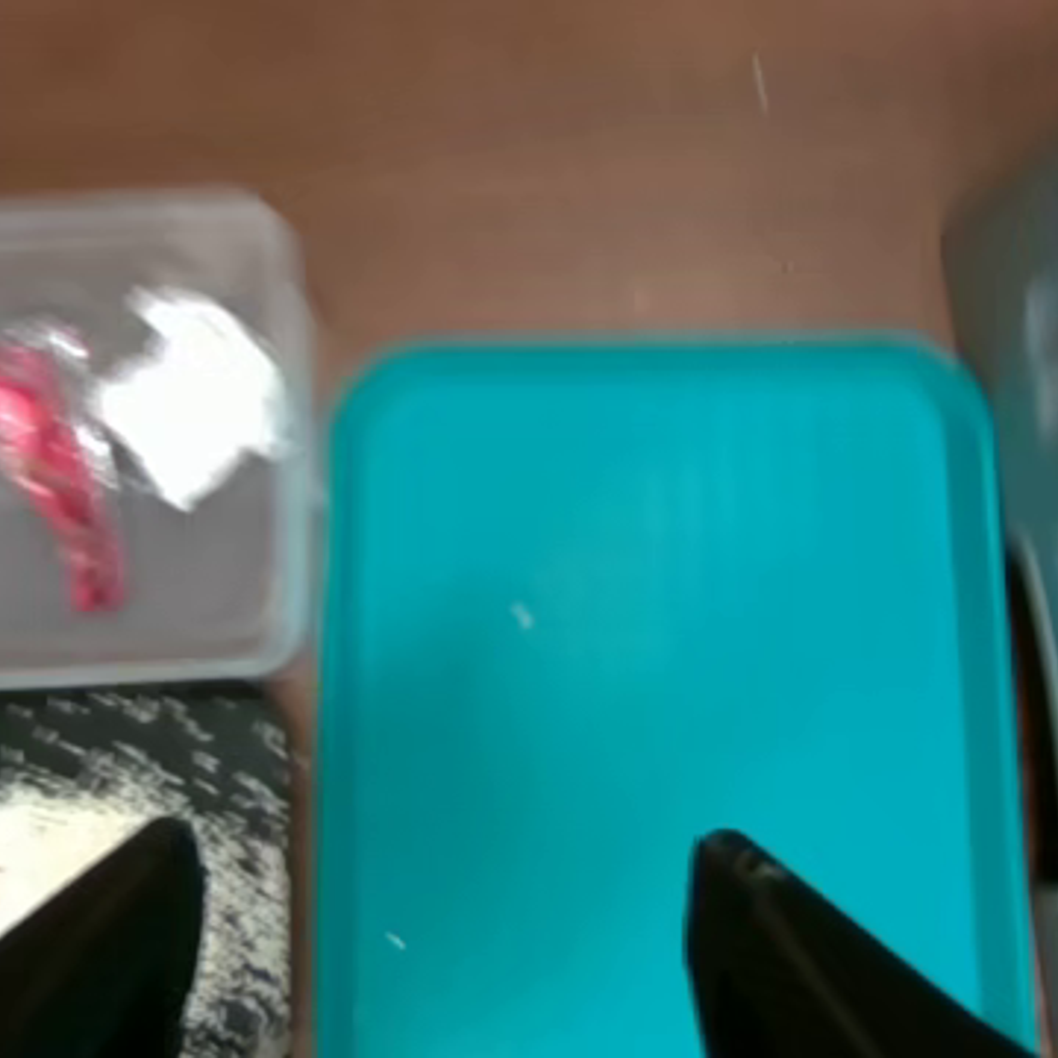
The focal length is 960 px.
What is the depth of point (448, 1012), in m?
0.425
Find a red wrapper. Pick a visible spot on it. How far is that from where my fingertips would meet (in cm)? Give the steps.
Where the fingertips would meet: pixel (439, 869), depth ~ 9.5 cm
Red wrapper: pixel (51, 456), depth ~ 44.0 cm
Forward = object depth - fingertip depth = 44.0 - 9.5 = 34.5 cm
Right of the fingertips ~ -18.2 cm
Down from the fingertips ~ -6.8 cm
Straight-line distance = sqrt(forward**2 + right**2 + down**2) = sqrt(34.5**2 + (-18.2)**2 + (-6.8)**2) = 39.6 cm
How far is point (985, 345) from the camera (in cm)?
43.3
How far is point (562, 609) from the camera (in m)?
0.445
